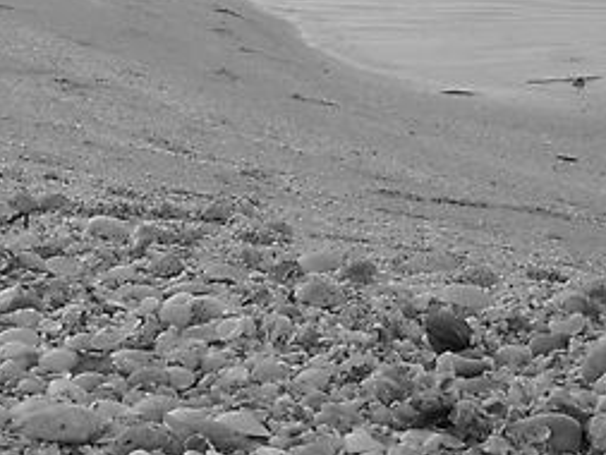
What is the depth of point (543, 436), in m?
3.188
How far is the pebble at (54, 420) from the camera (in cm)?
319.9
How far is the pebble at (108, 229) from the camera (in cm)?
434.8
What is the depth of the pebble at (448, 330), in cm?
362.1
